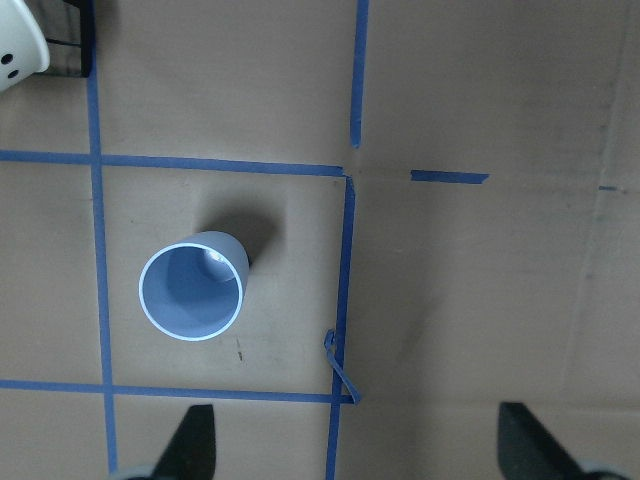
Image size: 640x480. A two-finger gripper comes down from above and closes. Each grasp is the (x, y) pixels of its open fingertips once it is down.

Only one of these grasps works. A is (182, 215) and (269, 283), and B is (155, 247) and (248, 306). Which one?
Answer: B

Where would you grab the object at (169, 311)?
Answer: [[154, 249], [242, 315]]

